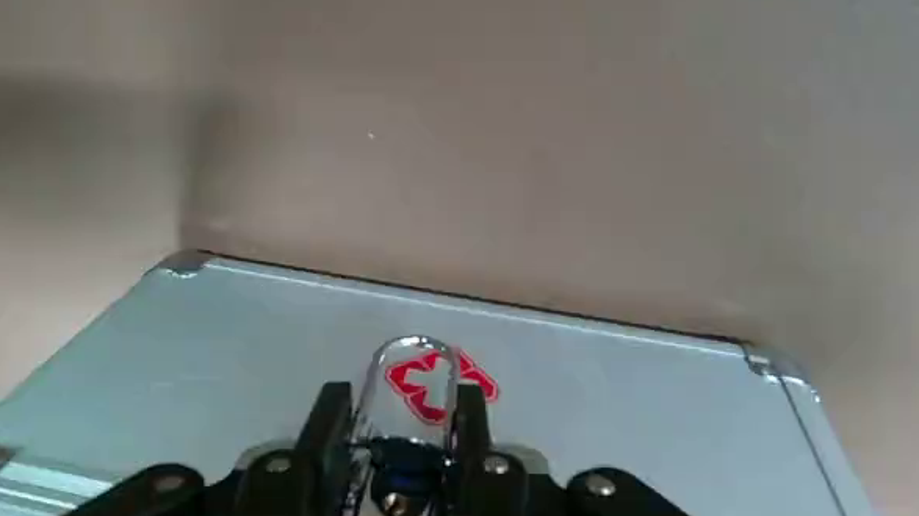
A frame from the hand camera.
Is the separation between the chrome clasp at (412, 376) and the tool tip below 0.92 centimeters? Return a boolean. False
